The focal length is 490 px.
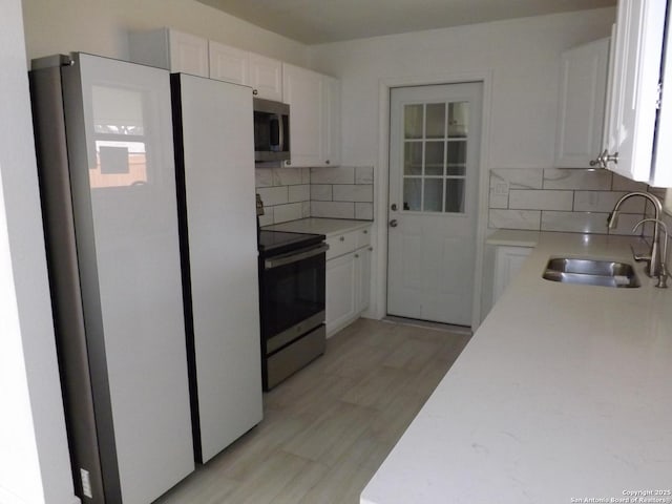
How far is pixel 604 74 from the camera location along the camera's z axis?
2.91m

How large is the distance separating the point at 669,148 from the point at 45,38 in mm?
2546

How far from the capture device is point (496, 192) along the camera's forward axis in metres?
3.81

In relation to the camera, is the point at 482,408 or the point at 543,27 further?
the point at 543,27

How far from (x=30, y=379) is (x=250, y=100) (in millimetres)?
1495

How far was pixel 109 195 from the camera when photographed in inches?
67.7

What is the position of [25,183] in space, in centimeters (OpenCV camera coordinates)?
(-105, -23, 167)

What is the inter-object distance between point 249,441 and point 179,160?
1464 millimetres

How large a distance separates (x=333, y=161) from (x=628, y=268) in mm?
2428

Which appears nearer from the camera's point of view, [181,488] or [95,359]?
[95,359]

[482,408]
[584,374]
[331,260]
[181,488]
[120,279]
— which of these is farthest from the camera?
[331,260]

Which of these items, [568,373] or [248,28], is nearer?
[568,373]

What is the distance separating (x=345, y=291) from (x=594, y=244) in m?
1.83

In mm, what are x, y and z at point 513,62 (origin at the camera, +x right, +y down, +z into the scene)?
(1307, -1392, 3611)

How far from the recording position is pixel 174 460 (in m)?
2.09

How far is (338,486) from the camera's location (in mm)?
2186

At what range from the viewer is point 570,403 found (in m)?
1.03

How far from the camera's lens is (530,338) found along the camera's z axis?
1433 millimetres

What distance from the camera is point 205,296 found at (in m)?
2.18

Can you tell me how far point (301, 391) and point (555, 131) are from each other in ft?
8.02

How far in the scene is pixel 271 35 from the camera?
3.81 meters

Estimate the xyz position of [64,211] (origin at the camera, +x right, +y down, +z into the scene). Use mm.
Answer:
(-949, -141, 1720)

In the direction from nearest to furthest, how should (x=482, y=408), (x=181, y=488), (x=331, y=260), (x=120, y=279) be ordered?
1. (x=482, y=408)
2. (x=120, y=279)
3. (x=181, y=488)
4. (x=331, y=260)
